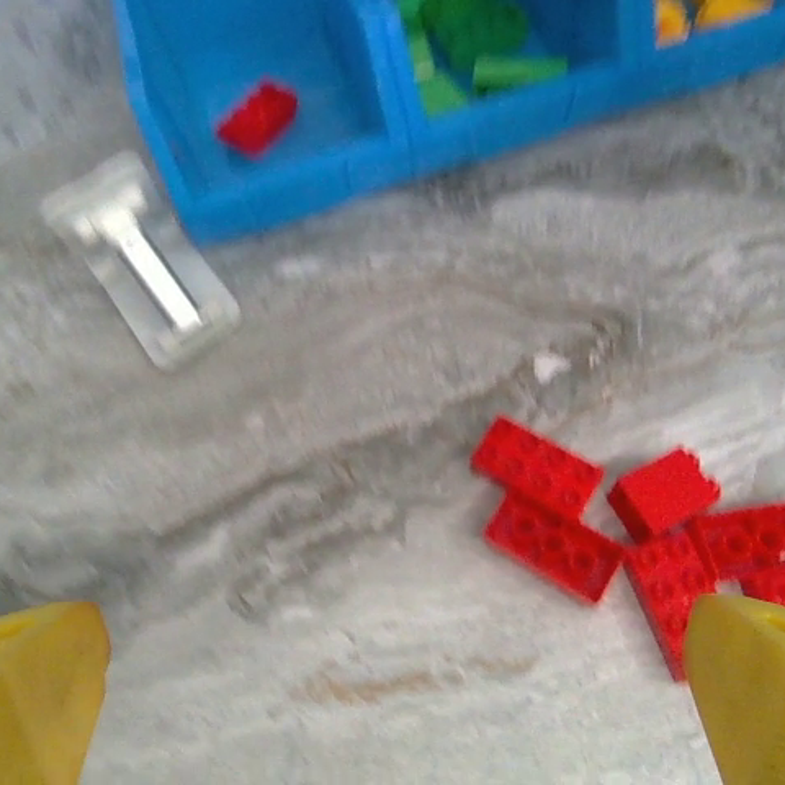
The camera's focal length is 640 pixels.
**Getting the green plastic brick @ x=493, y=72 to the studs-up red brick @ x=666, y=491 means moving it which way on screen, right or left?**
right

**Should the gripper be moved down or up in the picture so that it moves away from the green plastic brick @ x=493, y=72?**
down

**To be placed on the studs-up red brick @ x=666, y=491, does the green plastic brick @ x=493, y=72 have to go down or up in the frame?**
down

